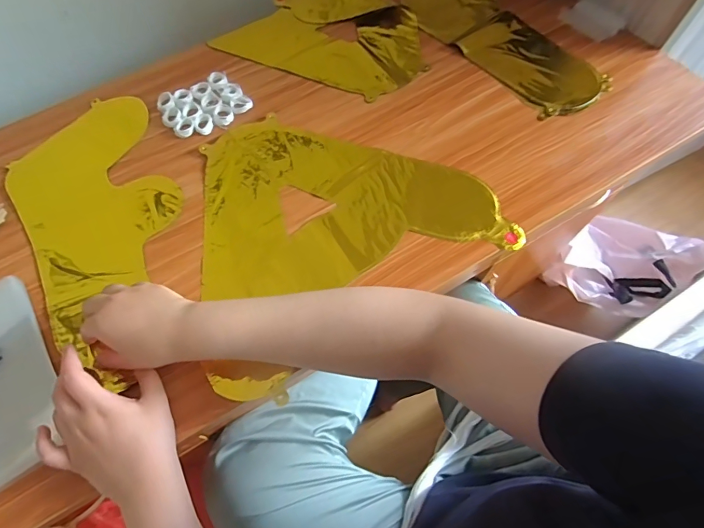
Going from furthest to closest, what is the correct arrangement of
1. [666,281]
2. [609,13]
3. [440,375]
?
[666,281] > [609,13] > [440,375]

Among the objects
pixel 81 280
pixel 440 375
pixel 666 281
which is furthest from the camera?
pixel 666 281

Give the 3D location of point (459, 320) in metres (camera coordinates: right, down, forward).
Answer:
(0.086, 0.045, 0.346)

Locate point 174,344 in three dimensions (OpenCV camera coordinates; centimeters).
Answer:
(-16.4, 7.3, 36.7)

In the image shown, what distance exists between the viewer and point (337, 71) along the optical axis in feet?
2.12

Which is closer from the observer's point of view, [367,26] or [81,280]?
[81,280]

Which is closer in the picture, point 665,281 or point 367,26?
point 367,26

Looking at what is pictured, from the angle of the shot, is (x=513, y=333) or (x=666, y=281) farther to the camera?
(x=666, y=281)

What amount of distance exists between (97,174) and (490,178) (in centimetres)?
53.5

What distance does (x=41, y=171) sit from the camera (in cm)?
53.4

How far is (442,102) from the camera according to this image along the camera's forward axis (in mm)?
590

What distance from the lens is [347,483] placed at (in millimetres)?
553

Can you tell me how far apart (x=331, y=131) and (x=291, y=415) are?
1.313 ft

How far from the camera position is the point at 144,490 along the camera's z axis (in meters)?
0.35

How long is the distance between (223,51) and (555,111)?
1.689 feet

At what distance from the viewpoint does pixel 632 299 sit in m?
1.03

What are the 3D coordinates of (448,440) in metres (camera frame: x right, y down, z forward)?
(0.136, 0.254, 0.616)

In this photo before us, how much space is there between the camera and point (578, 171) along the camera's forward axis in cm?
54.7

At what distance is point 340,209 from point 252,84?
0.866ft

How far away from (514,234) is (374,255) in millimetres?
167

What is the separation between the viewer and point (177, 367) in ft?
1.39

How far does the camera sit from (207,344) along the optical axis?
0.36 metres

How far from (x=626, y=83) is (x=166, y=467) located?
2.381ft
